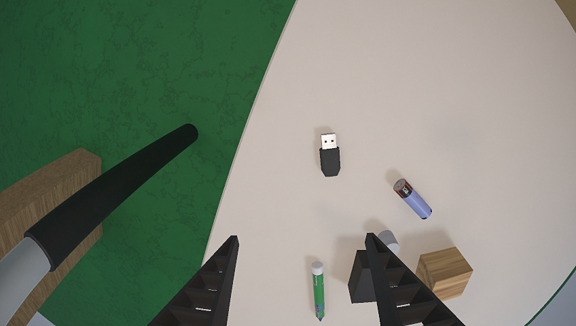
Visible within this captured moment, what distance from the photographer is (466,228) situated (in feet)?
0.772

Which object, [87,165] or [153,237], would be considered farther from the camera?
[153,237]

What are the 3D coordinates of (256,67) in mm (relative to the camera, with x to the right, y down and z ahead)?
(-124, -376, 924)

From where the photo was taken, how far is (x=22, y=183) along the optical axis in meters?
0.622

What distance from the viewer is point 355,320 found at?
293 mm

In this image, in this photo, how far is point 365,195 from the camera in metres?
0.220

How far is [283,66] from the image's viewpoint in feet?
0.596

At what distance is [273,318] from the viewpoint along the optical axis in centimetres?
29.1

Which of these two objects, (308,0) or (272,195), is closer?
(308,0)

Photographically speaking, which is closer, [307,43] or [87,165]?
[307,43]

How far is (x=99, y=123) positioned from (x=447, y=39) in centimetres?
139.5

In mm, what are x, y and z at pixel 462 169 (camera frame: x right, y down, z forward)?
(176, 7, 209)

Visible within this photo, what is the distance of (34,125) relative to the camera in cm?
100.8

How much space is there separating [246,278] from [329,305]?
113 millimetres

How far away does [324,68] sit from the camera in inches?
7.15

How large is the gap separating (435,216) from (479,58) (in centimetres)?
16.7

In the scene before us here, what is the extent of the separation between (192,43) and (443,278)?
1070mm

